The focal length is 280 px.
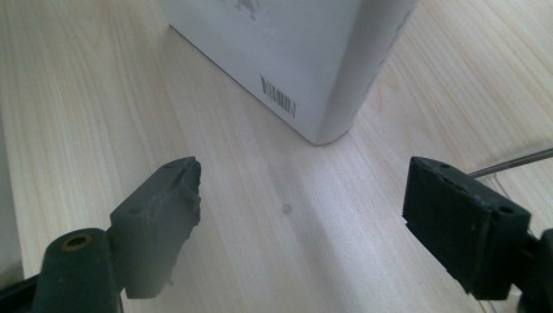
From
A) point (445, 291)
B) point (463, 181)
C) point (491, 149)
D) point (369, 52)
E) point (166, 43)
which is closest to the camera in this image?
point (463, 181)

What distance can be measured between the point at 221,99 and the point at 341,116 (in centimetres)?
8.7

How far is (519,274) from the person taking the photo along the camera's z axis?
6.5cm

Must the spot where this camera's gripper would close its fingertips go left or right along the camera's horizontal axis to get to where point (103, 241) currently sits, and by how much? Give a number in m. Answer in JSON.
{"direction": "left", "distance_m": 0.046}

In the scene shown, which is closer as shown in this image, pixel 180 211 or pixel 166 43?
pixel 180 211

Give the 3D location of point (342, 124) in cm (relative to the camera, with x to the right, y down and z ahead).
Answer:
(3.8, -1.8, 16.4)

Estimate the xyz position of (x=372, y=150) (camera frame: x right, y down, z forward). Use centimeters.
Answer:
(6.3, -0.4, 18.5)

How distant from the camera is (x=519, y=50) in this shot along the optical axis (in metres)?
0.212

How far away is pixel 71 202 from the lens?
0.172 m

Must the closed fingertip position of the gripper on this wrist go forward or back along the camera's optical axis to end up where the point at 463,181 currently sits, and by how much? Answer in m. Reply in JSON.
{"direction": "back", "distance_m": 0.036}

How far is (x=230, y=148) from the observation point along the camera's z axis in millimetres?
185

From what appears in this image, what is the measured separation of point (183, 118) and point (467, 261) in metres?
0.172

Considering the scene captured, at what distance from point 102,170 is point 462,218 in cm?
19.1

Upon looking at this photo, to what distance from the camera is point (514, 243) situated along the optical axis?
0.212ft

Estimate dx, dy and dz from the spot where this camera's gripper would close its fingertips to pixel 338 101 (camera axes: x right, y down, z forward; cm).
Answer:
(2.1, -3.2, 2.1)

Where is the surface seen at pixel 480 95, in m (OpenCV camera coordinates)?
(0.145, -0.043, 0.199)

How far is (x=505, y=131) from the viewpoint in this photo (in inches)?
7.49

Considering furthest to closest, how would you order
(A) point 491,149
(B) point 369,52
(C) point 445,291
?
1. (A) point 491,149
2. (C) point 445,291
3. (B) point 369,52

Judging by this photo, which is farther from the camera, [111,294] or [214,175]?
[214,175]

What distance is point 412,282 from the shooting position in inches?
6.29

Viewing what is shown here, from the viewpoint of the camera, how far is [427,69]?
20.5 cm

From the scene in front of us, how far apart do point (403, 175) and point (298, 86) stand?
93 mm

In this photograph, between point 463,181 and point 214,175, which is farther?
point 214,175

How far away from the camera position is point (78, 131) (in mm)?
188

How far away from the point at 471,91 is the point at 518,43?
61mm

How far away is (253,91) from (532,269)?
160 mm

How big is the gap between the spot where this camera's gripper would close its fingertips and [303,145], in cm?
7.5
